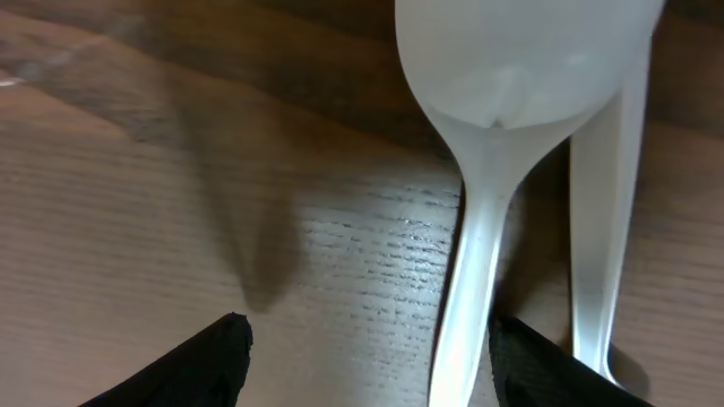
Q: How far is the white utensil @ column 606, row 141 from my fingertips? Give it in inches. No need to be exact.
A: 3 inches
